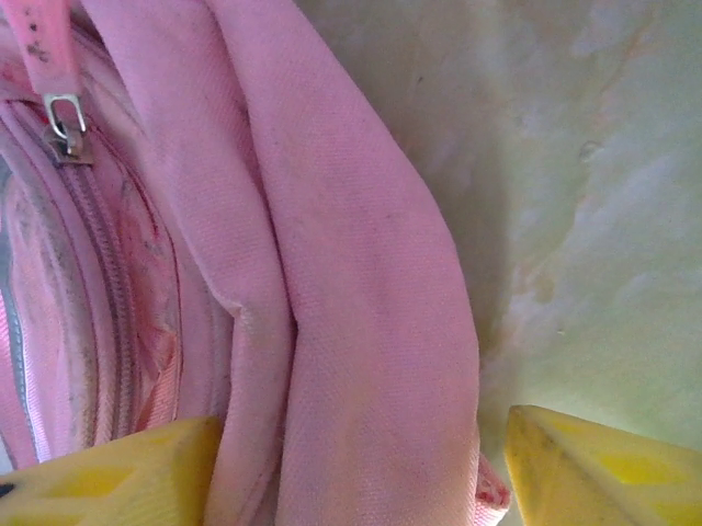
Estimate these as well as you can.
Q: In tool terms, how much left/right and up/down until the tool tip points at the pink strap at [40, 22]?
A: 87 mm to the left; 83 mm up
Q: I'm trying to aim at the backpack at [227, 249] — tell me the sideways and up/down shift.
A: 27 mm to the left; 39 mm up
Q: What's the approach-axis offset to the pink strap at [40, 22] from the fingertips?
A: 62 mm
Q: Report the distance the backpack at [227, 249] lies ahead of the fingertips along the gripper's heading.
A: 9 mm
